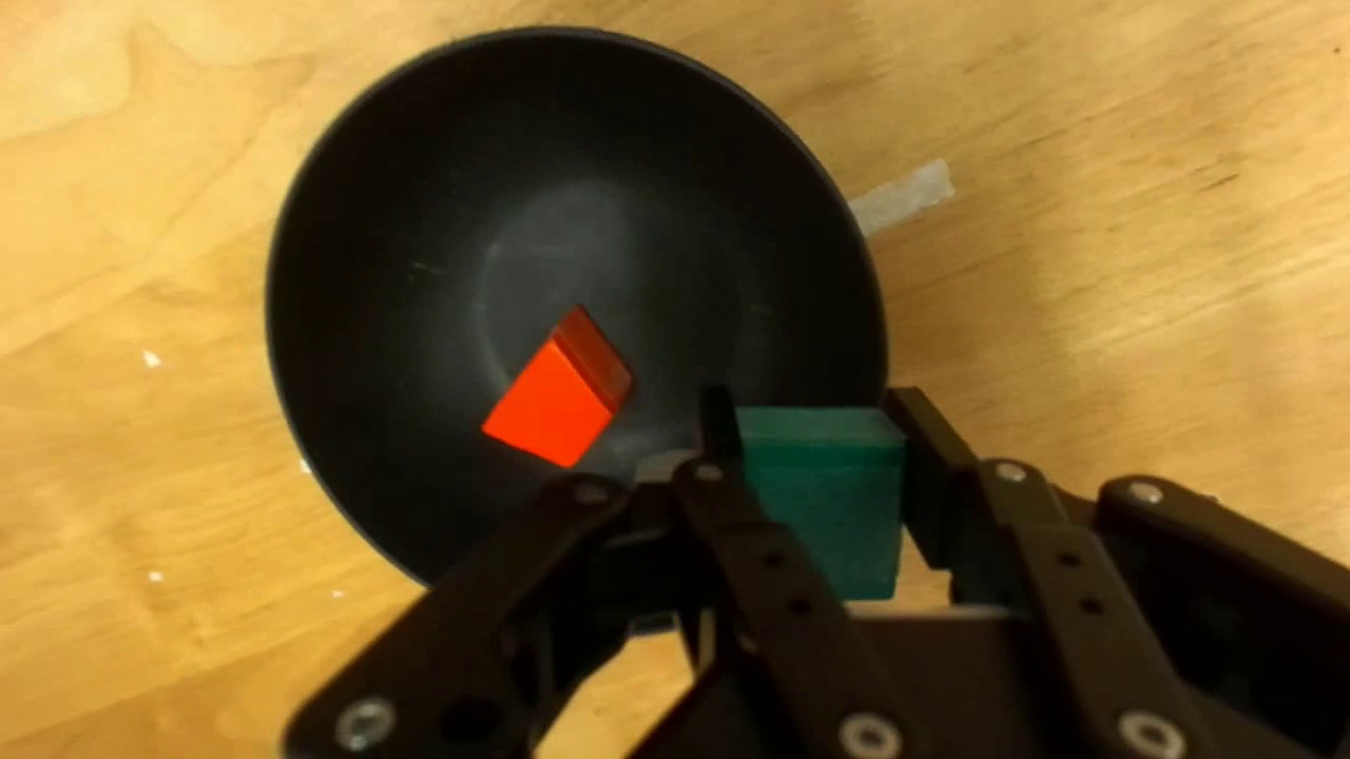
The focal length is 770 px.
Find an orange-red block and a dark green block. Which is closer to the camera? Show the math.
Orange-red block: at (553, 406), depth ≈ 25.2 cm
Dark green block: at (827, 511), depth ≈ 15.1 cm
Compare the depths: 15.1 < 25.2
Answer: dark green block
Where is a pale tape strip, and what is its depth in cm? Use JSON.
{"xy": [907, 197], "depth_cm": 24.7}
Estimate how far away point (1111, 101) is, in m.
0.233
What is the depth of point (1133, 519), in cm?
11.5
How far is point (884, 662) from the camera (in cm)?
8.9
